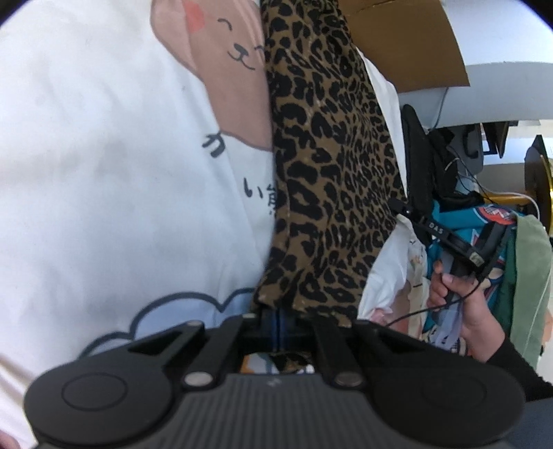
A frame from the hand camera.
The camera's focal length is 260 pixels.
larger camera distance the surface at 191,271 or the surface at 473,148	surface at 473,148
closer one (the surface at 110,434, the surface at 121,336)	surface at 110,434
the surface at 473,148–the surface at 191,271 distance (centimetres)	82.5
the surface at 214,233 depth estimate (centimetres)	12.7
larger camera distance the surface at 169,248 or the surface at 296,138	surface at 296,138
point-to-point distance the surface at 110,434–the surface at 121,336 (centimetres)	6.5
